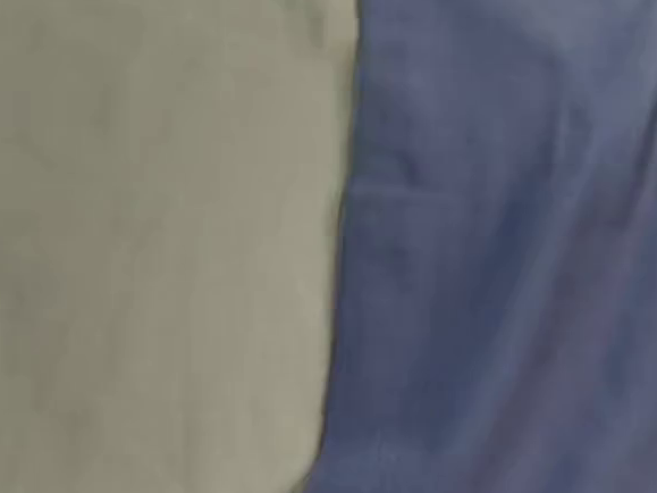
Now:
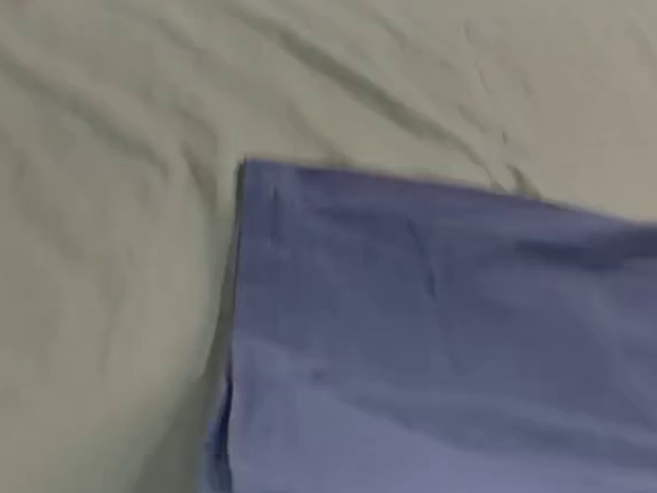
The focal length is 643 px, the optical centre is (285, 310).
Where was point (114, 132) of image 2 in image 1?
out of view
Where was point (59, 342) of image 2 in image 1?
[130, 113]
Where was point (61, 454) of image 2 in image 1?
[128, 214]
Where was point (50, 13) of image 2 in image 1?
out of view
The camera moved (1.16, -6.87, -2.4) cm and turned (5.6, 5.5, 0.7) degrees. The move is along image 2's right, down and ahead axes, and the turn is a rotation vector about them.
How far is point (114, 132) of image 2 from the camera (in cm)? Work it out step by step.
Match in image 1: out of view, so can't triangulate
Depth by eye ≈ 36.4 cm
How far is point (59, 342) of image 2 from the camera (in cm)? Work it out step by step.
Match in image 1: (130, 113)
Lens distortion: too large to triangulate
Depth by eye ≈ 27.1 cm
